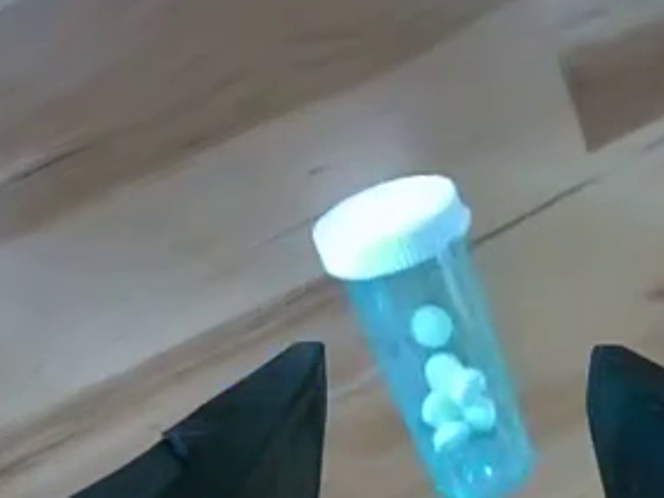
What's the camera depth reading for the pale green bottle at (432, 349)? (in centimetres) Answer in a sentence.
The distance between the camera and the pale green bottle at (432, 349) comes out to 15.3 centimeters.

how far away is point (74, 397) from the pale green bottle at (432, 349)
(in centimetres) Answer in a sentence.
distance from the pale green bottle at (432, 349) to point (74, 397) is roughly 7.3 centimeters

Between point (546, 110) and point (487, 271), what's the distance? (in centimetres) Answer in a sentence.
A string stretched from point (546, 110) to point (487, 271) would measure 3.6 centimeters.

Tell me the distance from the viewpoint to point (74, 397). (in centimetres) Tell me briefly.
From the lens, point (74, 397) is about 15.9 centimeters away.

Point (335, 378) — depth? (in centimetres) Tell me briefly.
From the lens, point (335, 378) is about 16.5 centimeters away.

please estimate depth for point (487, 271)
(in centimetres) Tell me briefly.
Point (487, 271) lies at roughly 16.1 centimeters from the camera.

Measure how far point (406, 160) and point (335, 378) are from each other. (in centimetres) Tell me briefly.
As the crow flies, point (406, 160) to point (335, 378) is 4.9 centimeters.

